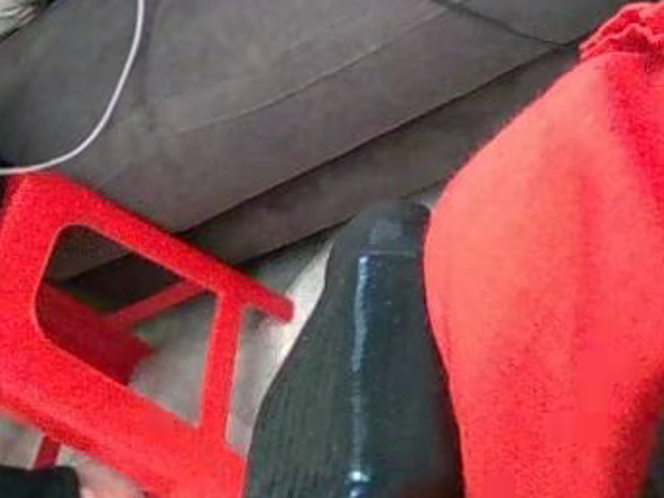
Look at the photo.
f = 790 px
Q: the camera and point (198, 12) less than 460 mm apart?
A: no
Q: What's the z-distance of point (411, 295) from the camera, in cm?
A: roughly 6.8 cm
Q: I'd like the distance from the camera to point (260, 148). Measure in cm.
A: roughly 90.4 cm
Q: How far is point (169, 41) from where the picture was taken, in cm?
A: roughly 90.5 cm
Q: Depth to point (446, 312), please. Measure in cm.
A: roughly 6.5 cm
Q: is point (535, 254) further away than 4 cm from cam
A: yes
